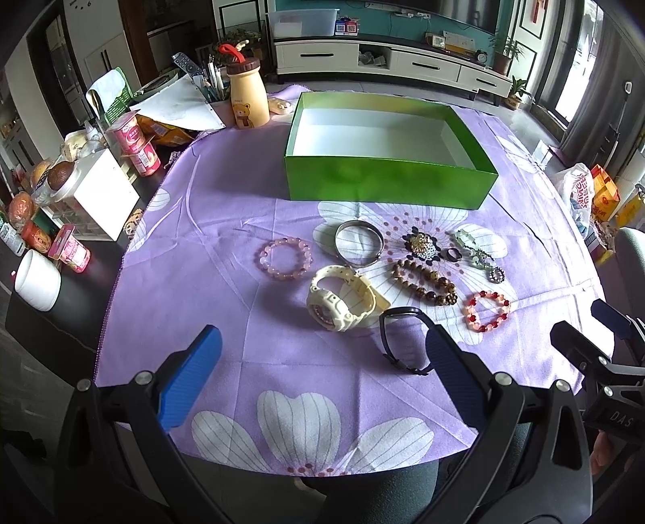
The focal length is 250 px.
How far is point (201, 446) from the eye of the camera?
167 millimetres

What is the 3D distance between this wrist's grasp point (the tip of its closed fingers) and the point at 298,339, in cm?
11.3

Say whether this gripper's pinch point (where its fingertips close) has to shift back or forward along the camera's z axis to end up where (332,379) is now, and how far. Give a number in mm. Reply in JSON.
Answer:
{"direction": "forward", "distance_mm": 79}

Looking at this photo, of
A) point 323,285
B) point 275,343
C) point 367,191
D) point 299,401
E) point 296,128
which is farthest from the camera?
point 296,128

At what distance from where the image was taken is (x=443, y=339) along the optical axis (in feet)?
0.313

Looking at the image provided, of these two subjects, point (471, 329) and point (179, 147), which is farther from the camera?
point (179, 147)

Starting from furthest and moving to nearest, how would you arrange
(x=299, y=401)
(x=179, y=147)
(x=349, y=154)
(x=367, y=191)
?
(x=179, y=147) → (x=349, y=154) → (x=367, y=191) → (x=299, y=401)

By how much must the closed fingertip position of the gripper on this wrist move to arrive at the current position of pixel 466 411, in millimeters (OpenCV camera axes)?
(53, 22, -65)

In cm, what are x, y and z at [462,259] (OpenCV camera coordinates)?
(17.5, 0.5, 27.5)

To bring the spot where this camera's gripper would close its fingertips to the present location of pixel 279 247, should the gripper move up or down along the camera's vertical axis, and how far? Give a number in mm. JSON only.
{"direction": "up", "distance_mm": 44}

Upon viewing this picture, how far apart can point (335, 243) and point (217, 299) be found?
148 mm

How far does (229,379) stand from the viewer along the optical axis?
208mm

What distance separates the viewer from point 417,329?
0.766 feet

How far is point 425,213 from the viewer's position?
31.3 cm

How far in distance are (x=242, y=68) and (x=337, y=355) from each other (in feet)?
1.510

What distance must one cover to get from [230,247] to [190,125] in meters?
0.256

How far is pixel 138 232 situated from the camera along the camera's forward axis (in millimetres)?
301

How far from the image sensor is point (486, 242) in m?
0.288

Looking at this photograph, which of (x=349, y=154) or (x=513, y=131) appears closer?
(x=349, y=154)

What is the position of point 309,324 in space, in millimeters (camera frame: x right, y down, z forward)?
(-13, 68, 238)

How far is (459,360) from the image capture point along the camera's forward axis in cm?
7.9

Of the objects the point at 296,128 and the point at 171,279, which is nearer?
the point at 171,279

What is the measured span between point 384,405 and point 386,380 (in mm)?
25

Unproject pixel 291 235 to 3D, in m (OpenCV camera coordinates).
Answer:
(-0.037, -0.024, 0.294)

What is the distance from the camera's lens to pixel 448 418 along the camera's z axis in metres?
0.179

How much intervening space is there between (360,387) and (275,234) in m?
0.196

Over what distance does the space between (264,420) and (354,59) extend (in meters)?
2.028
